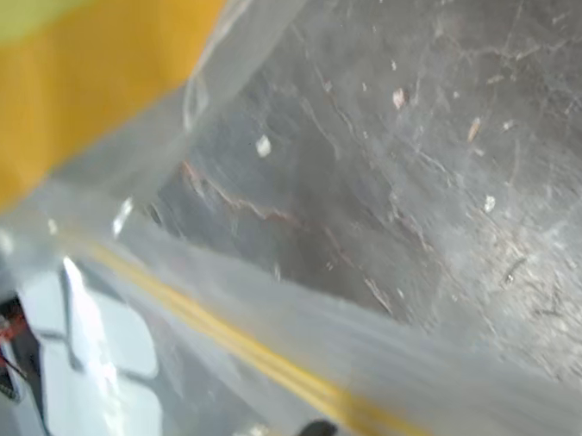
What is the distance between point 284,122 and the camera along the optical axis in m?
0.23

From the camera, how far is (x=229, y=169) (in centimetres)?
26.5

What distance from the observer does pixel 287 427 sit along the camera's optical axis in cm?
12.1

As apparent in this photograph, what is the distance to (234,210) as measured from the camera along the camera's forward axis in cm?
26.5

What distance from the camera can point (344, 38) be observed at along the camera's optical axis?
0.677ft

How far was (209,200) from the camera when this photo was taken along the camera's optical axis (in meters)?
0.28

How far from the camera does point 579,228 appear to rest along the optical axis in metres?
0.14

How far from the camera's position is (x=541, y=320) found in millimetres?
156

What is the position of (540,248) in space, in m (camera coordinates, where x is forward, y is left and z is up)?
(0.154, -0.069, -0.009)

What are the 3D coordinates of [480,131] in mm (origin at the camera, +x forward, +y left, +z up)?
(166, -56, 24)

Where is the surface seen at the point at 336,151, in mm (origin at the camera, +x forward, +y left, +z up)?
(214, -17, 23)

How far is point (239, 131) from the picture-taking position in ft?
0.85
